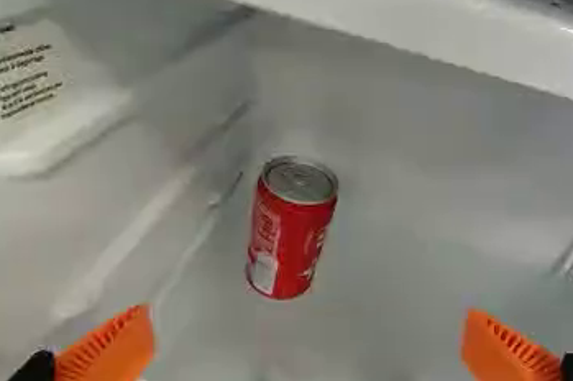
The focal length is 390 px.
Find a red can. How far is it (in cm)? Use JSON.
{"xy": [293, 232], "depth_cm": 27.0}
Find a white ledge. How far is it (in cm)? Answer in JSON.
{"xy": [429, 7], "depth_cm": 8.9}
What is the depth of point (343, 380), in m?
0.319
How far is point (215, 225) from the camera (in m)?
0.374
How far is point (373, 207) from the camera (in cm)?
43.6
